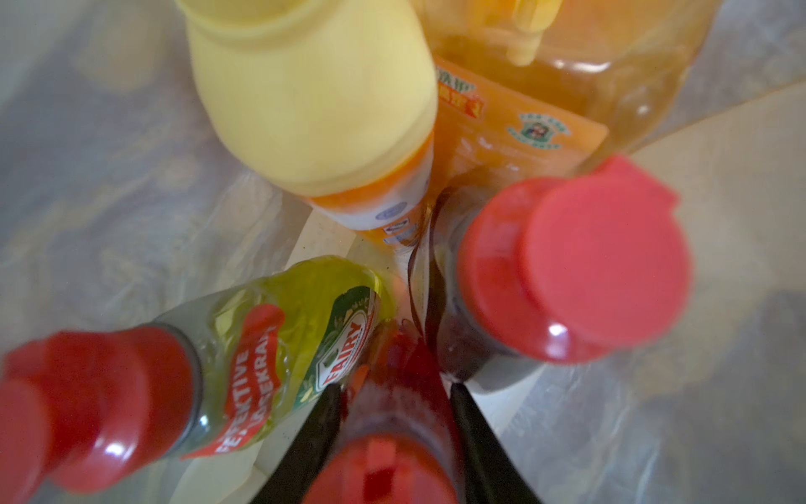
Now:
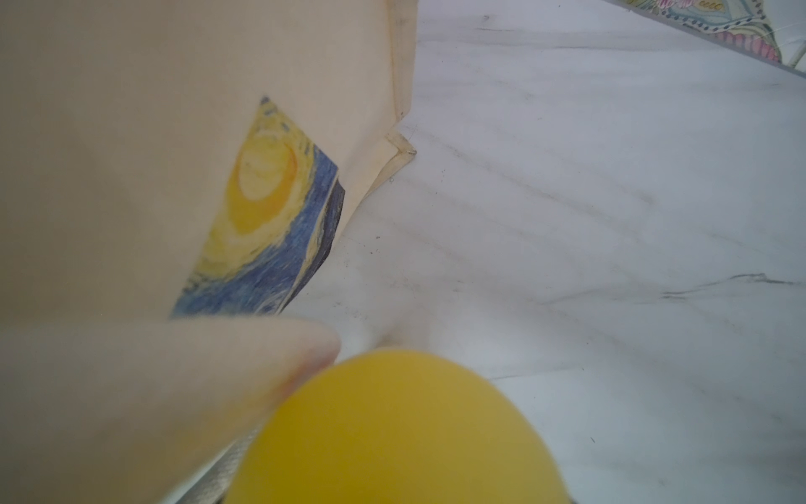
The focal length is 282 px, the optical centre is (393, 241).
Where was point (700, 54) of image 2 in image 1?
out of view
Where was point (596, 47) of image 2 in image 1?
out of view
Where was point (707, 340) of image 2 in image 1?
out of view
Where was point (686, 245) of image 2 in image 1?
out of view
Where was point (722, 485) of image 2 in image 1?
out of view
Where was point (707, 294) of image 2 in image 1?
out of view
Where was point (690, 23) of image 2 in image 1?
out of view
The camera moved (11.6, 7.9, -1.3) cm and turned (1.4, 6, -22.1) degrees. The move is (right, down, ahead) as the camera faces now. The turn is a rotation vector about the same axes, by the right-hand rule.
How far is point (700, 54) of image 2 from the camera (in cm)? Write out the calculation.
Same point in image 1: out of view, so can't triangulate
Depth by eye ≈ 29.3 cm
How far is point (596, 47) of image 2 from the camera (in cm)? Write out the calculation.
Same point in image 1: out of view, so can't triangulate
Depth by eye ≈ 29.4 cm
